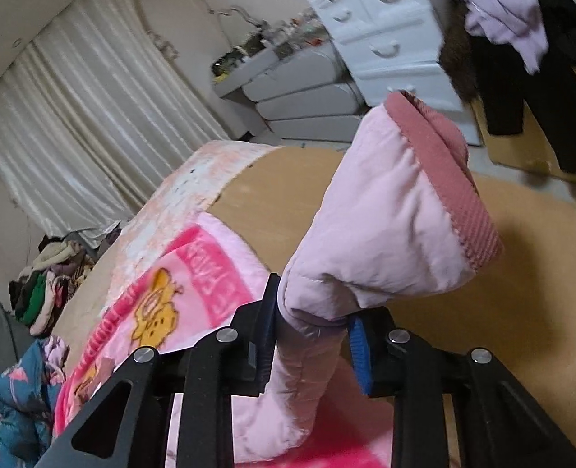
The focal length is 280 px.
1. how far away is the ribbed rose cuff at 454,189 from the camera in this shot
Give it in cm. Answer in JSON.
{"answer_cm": 6.5}
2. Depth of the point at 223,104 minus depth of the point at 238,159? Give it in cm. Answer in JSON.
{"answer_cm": 173.1}
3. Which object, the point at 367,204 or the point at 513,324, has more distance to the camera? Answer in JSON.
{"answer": "point at 513,324"}
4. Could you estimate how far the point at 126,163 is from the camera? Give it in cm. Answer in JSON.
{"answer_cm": 228.5}
